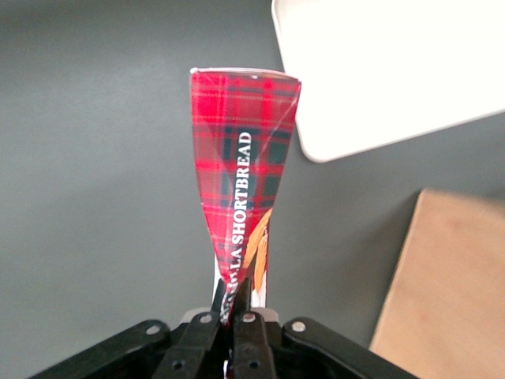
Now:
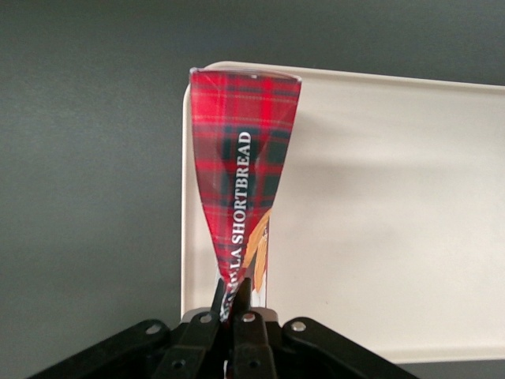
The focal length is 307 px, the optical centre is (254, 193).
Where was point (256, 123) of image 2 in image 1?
moved
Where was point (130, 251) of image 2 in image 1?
hidden
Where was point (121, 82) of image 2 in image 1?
[236, 10]
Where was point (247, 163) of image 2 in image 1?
moved
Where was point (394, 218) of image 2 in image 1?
[403, 41]
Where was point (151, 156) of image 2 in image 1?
[261, 47]
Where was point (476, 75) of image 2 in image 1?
out of view
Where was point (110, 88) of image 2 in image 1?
[232, 16]
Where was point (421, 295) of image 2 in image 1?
[433, 85]
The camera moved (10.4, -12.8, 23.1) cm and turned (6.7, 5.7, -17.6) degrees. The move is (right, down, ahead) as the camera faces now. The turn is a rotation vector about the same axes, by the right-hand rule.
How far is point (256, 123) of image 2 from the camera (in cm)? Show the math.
Match in image 1: it moved, so can't triangulate
Depth ~ 10.8 cm
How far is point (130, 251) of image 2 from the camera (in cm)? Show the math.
Match in image 1: hidden, so can't triangulate
Depth ~ 25.8 cm
